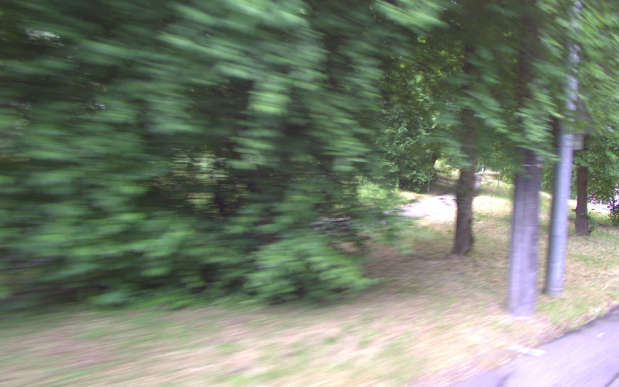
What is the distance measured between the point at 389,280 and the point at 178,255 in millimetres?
3695

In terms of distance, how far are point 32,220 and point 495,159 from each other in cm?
491

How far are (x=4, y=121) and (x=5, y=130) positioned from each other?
0.22m

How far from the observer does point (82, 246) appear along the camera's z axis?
13.3 ft

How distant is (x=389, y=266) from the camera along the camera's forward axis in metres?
8.31

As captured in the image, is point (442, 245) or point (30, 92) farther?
point (442, 245)

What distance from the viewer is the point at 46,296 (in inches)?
203

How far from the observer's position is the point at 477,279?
7.41 metres

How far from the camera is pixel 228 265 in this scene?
530 centimetres

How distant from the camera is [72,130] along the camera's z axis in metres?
4.60

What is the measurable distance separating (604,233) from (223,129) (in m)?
19.3

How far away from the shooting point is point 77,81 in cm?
435

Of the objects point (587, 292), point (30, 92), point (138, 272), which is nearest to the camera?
point (30, 92)

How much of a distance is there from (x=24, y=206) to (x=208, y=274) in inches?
82.4

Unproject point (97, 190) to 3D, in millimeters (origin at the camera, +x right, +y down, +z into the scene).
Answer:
(-2087, -22, 4418)

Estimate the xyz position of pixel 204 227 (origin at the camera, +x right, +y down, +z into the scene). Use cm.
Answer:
(-122, 38, 512)

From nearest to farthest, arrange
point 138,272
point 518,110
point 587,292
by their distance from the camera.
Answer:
point 518,110, point 138,272, point 587,292

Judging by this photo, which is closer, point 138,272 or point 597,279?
point 138,272

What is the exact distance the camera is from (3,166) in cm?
418

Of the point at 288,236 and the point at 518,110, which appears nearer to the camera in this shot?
the point at 518,110

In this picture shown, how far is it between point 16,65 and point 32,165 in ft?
2.70

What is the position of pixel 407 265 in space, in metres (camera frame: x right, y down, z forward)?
(1.96, 1.38, 8.44)

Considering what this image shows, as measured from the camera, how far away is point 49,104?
417 centimetres
